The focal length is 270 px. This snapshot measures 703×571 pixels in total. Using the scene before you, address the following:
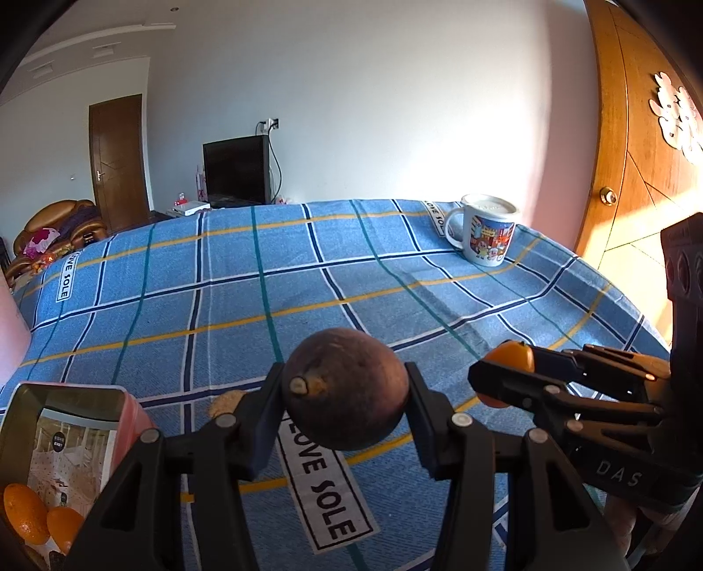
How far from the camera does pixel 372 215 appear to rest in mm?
398

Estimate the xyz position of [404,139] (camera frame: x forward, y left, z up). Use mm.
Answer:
(1021, -271, 720)

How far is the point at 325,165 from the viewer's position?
1.32m

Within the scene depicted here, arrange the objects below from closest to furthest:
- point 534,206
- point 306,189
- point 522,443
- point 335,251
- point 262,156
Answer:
point 522,443, point 335,251, point 534,206, point 262,156, point 306,189

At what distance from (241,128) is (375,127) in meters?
1.08

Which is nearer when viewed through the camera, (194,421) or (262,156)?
(194,421)

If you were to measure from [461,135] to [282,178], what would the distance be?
3.533 ft

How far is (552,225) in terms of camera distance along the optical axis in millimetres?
777

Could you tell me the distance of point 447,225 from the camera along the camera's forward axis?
39.7 centimetres

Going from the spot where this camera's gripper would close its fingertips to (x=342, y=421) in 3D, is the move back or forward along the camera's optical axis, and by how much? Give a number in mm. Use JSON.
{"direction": "back", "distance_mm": 49}

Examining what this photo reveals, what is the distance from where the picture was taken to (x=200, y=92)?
1608 millimetres

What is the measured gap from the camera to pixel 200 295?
0.27 meters

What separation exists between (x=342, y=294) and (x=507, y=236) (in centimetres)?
27.0

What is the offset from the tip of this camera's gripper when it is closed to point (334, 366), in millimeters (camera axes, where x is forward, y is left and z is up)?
(-44, 3, 13)

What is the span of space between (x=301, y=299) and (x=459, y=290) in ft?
0.62

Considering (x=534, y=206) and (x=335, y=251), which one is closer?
(x=335, y=251)

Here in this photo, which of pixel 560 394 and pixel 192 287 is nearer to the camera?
pixel 560 394

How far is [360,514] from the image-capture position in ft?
0.36

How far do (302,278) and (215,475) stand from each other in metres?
0.27

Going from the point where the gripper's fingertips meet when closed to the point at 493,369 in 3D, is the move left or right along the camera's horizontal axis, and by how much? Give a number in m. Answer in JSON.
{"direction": "right", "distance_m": 0.073}

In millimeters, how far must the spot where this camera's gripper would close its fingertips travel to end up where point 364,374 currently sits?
46

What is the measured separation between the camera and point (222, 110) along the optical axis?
5.105 ft

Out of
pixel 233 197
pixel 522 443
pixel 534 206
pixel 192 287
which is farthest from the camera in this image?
pixel 233 197

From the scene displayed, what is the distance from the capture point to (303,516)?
10.8 centimetres

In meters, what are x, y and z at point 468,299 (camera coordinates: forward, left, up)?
(0.290, -0.145, 0.001)

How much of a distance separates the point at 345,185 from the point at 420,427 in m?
1.39

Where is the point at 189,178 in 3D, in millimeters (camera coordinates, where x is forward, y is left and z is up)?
(2227, 1588, 1256)
